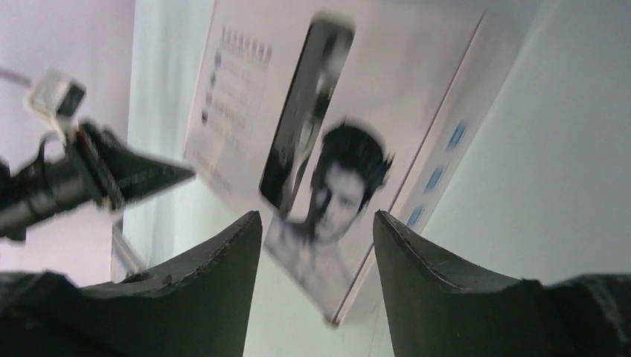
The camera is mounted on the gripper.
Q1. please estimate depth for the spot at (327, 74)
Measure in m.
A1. 0.220

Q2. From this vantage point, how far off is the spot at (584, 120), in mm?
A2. 174

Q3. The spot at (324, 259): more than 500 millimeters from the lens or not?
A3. No

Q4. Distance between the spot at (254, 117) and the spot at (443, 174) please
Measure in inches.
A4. 6.3

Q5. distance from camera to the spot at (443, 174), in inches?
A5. 8.2

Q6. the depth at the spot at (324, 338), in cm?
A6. 31.7

